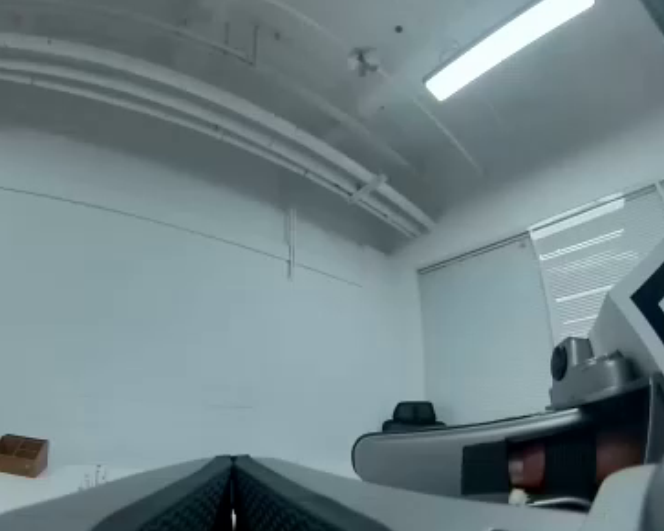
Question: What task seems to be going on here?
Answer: Unclear; perhaps handling a hand-held gripper

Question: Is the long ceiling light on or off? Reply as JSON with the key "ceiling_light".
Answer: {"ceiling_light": "on"}

Question: Please report how much more distance separates the camera from point (x=21, y=152) than from point (x=52, y=389). A rough figure will do. Say it as you would aloud.
Answer: twenty-two centimetres

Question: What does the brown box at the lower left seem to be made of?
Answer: Wood, or something like it

Question: So how far away from us is point (x=229, y=407) in this picture? A rough figure will do. Say it as you would aloud.
Answer: one hundred thirty-six centimetres

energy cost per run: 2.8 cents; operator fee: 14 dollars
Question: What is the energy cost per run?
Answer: 2.8 cents

Question: Guess how far point (x=112, y=341) is from the lens. A rough figure will do. Say it as you would aloud.
Answer: one hundred four centimetres

Question: Figure out whether point (x=22, y=343) or the brown box @ (x=19, y=453) is nearer the camera.
Answer: the brown box @ (x=19, y=453)

